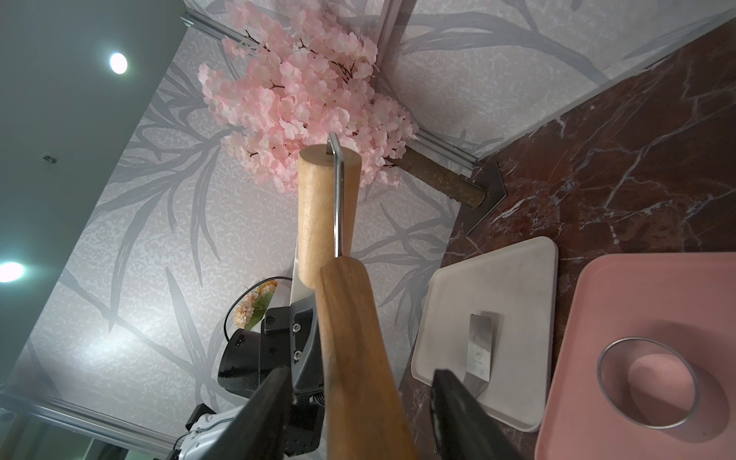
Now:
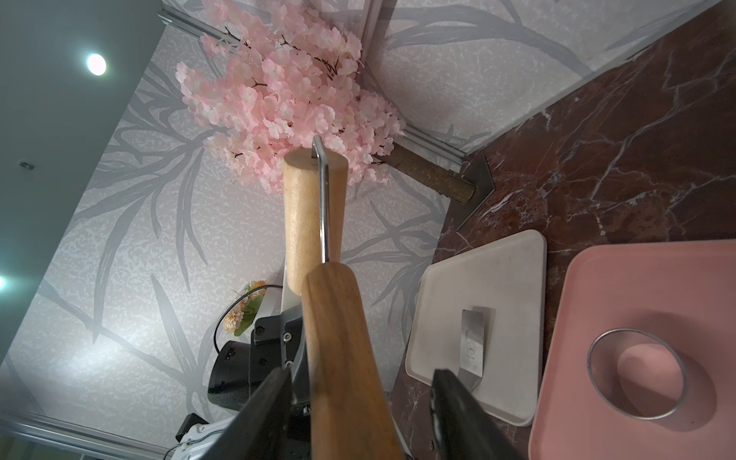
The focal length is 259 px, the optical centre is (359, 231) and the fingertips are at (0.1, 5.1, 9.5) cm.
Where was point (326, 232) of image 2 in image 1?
[340, 227]
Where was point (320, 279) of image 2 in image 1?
[333, 273]
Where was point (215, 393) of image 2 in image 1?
[225, 377]
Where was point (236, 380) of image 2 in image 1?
[246, 365]
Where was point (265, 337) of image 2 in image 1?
[274, 327]
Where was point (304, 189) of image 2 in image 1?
[319, 184]
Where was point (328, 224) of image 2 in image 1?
[342, 219]
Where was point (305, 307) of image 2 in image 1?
[319, 298]
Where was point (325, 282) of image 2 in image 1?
[338, 275]
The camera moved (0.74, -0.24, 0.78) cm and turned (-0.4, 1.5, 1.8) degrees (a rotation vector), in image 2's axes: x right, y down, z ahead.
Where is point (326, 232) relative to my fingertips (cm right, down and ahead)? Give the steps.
In image 1: (340, 227)
Lens distortion: small
Corrected for the turn = (340, 227) rotated by (0.4, -1.5, -1.8) degrees = (333, 226)
Disparity in x = 333 − 326 = 7 px, too small to triangulate
Depth by eye ≈ 13.7 cm
Right of the camera = (x − centre x) × depth / focal length = (326 − 359) × 13.7 / 259 = -1.7 cm
Down from the camera = (y − centre y) × depth / focal length = (232 − 231) × 13.7 / 259 = 0.1 cm
Offset = (right, down, depth) − fingertips = (-1.7, 0.1, 13.7) − (0.1, 5.1, 9.5) = (-1.8, -5.0, 4.2) cm
Between the fingers? no
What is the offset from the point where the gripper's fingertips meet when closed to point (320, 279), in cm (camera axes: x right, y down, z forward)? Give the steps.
In image 1: (333, 273)
Lens distortion: small
Corrected for the turn = (333, 273) rotated by (0.4, -1.5, -1.8) degrees = (327, 272)
Disparity in x = 327 − 320 = 7 px, too small to triangulate
Depth by eye ≈ 11.9 cm
Right of the camera = (x − centre x) × depth / focal length = (320 − 359) × 11.9 / 259 = -1.8 cm
Down from the camera = (y − centre y) × depth / focal length = (279 − 231) × 11.9 / 259 = 2.2 cm
Offset = (right, down, depth) − fingertips = (-1.8, 2.2, 11.9) − (0.1, 5.1, 9.5) = (-1.9, -2.9, 2.4) cm
Between the fingers? no
